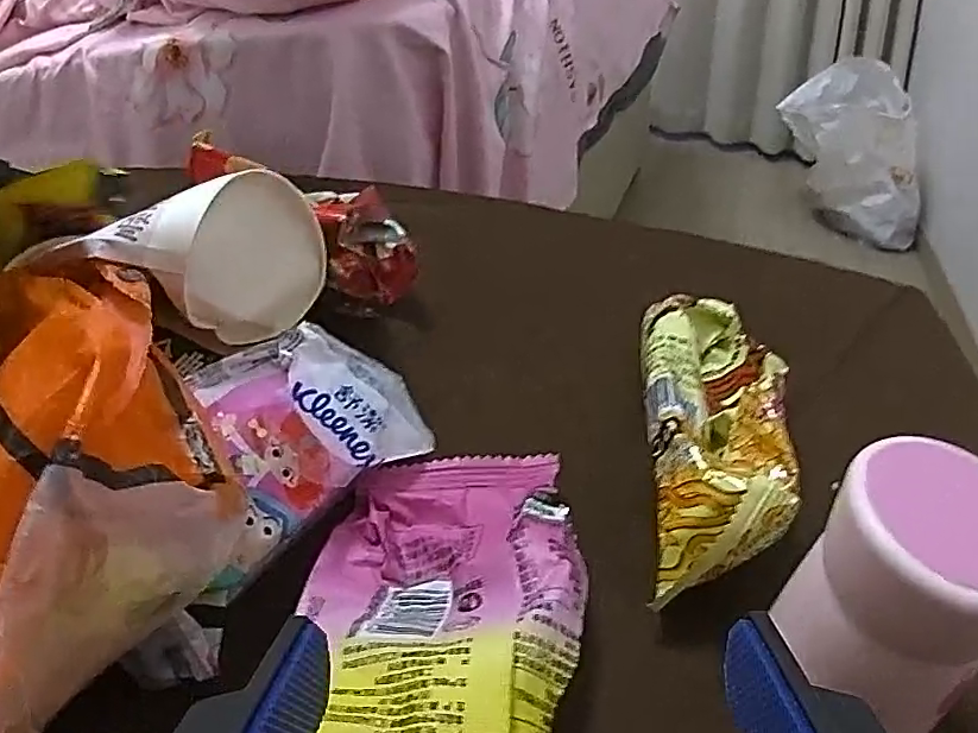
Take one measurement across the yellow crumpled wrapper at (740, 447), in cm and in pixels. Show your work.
True size ≈ 4.0 cm
Edges: (650, 452), (793, 445)
Size in the image = √((793 − 650)² + (452 − 445)²) = 143 px
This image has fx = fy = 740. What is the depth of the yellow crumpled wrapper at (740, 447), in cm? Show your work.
Depth = focal length × true size ÷ size in the image = 740 × 4.0 ÷ 143 = 20.7 cm
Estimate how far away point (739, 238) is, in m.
1.535
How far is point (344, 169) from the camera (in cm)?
44.9
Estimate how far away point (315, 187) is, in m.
0.372
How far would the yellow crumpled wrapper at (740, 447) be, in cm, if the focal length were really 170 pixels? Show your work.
Depth = focal length × true size ÷ size in the image = 170 × 4.0 ÷ 143 = 4.8 cm
